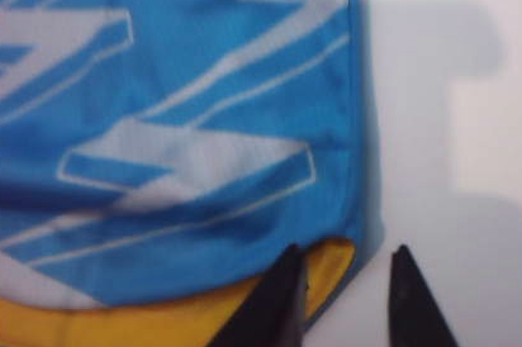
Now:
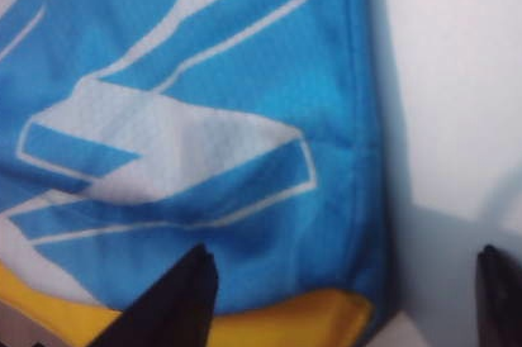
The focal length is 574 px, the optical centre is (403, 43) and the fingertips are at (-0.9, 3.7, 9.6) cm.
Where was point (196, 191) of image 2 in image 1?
[222, 192]
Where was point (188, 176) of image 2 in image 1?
[216, 182]
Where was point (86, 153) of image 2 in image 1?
[125, 171]
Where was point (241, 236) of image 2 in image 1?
[250, 224]
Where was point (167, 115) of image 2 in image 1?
[201, 140]
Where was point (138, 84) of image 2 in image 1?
[172, 120]
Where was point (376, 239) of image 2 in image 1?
[359, 206]
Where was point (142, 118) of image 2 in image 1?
[177, 144]
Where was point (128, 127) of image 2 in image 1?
[164, 150]
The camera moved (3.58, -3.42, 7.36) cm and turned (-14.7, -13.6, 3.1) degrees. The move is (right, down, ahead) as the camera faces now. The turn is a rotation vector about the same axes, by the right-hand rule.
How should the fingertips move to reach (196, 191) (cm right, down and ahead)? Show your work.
Same point in image 1: (222, 192)
Lens distortion: small
Corrected for the turn = (222, 192) rotated by (14.7, 13.6, -3.1) degrees = (372, 43)
Shift in x = 372 - 196 = 176 px
Pixels from centre = 372 - 403 = -31 px
Depth = (focal length * move right - pixels from centre * move ahead) / shift = (574 * 3.58 - (-31) * 7.36) / 176 = (2054.92 - (-228.16)) / 176 = 2283.08 / 176 = 13.0 cm
Right of the camera = (x - centre x) * depth / focal length = (196 - 403) * 13.0 / 574 = -4.7 cm
Down from the camera = (y - centre y) * depth / focal length = (191 - 43) * 13.0 / 574 = 3.4 cm
From the fingertips = (right, down, depth) - fingertips = (-4.7, 3.4, 13.0) - (-0.9, 3.7, 9.6) = (-3.8, -0.3, 3.4) cm
Between the fingers? no
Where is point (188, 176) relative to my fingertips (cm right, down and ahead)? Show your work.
Same point in image 1: (216, 182)
Lens distortion: small
Corrected for the turn = (216, 182) rotated by (14.7, 13.6, -3.1) degrees = (365, 34)
Shift in x = 365 - 188 = 177 px
Pixels from centre = 365 - 403 = -38 px
Depth = (focal length * move right - pixels from centre * move ahead) / shift = (574 * 3.58 - (-38) * 7.36) / 177 = (2054.92 - (-279.68)) / 177 = 2334.6 / 177 = 13.2 cm
Right of the camera = (x - centre x) * depth / focal length = (188 - 403) * 13.2 / 574 = -4.9 cm
Down from the camera = (y - centre y) * depth / focal length = (176 - 43) * 13.2 / 574 = 3.1 cm
From the fingertips = (right, down, depth) - fingertips = (-4.9, 3.1, 13.2) - (-0.9, 3.7, 9.6) = (-4.0, -0.6, 3.6) cm
Between the fingers? no
